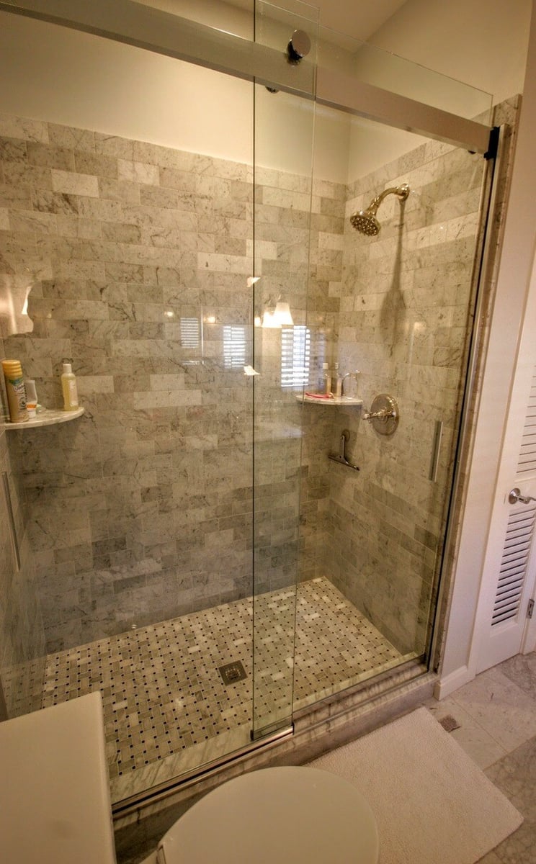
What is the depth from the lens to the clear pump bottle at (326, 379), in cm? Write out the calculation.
Edge pixels: (327, 362), (327, 396)
True size parallel to the image plane ≈ 20.0 cm
Apparent size = 396 - 362 = 34 px
Focal length ≈ 380 px
Depth = focal length × true size / apparent size = 380 × 20.0 / 34 = 223.5 cm
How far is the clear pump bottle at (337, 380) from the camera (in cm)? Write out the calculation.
Edge pixels: (338, 362), (337, 397)
True size parallel to the image plane ≈ 20.5 cm
Apparent size = √((338 - 337)² + (397 - 362)²) = 35 px
Depth = focal length × true size / apparent size = 380 × 20.5 / 35 = 222.6 cm
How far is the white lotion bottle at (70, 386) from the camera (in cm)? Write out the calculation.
Edge pixels: (66, 361), (71, 411)
True size parallel to the image plane ≈ 21.8 cm
Apparent size = √((71 - 66)² + (411 - 361)²) = 50 px
Depth = focal length × true size / apparent size = 380 × 21.8 / 50 = 165.7 cm
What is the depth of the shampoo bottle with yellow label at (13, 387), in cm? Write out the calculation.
Edge pixels: (10, 359), (20, 422)
True size parallel to the image plane ≈ 24.2 cm
Apparent size = √((20 - 10)² + (422 - 359)²) = 64 px
Depth = focal length × true size / apparent size = 380 × 24.2 / 64 = 143.7 cm
